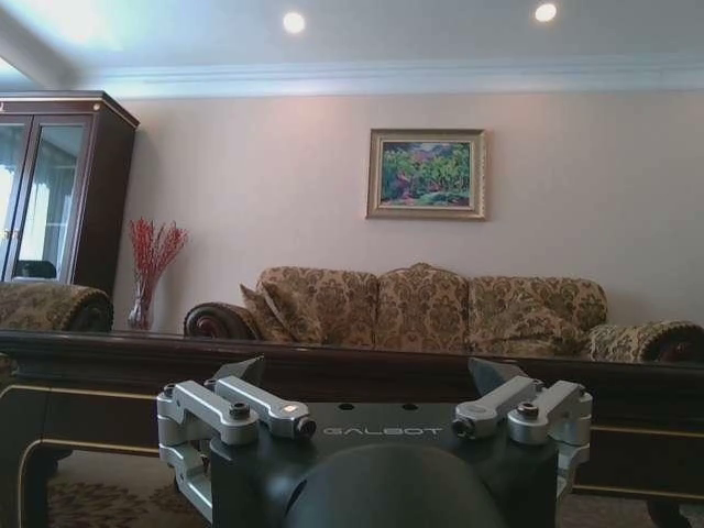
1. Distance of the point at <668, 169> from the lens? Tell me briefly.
2.64 m.
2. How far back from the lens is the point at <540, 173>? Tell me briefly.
That's 2.74 m.
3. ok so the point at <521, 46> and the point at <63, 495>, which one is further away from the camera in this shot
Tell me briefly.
It would be the point at <521, 46>.
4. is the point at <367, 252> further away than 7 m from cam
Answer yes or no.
No
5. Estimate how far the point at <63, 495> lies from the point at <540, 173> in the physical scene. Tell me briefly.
Looks like 2.85 m.
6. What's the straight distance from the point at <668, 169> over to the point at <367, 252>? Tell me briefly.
Looks like 1.94 m.
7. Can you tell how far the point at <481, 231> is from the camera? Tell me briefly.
About 2.71 m.
